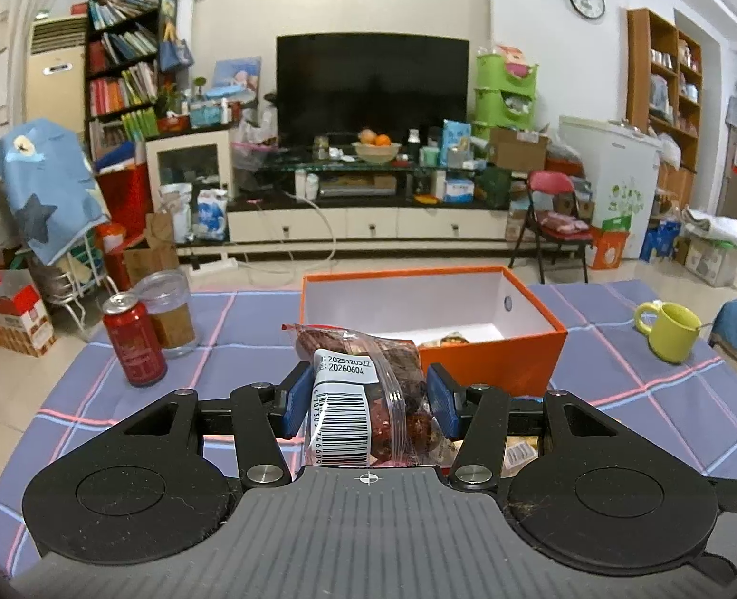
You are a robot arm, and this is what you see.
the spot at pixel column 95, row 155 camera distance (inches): 62.7
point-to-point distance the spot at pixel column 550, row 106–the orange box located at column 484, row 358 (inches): 90.9
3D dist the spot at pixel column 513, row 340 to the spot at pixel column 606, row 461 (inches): 11.7
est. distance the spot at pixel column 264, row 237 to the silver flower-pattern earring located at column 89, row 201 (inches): not in frame
